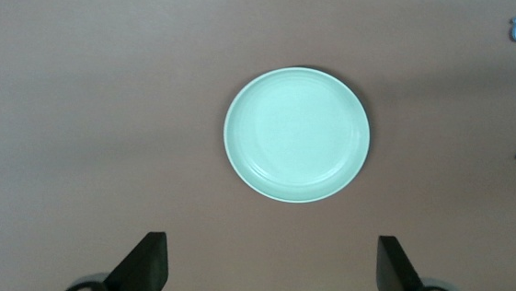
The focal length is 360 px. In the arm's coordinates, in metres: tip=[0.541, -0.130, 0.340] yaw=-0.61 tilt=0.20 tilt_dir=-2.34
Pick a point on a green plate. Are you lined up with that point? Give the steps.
Green plate: pixel (297, 132)
Going straight down, the gripper lands at: (295, 92)
Gap right in the image ≈ 0.002 m
Gap up in the image ≈ -0.058 m
Image right, in the arm's axes = (cos(yaw), sin(yaw)) = (cos(-0.61), sin(-0.61)) = (0.820, -0.573)
Image up, in the arm's axes = (-sin(yaw), cos(yaw)) = (0.573, 0.820)
Move = gap right * image right + gap up * image up = 0.002 * (0.820, -0.573) + (-0.058) * (0.573, 0.820) = (-0.032, -0.049) m
Goal = tip + move = (0.541, -0.130) + (-0.032, -0.049) = (0.509, -0.179) m
Length of the move = sqrt((-0.032)^2 + (-0.049)^2) = 0.059 m
Lined up (within 0.02 m)? 0.059 >= 0.02, so no
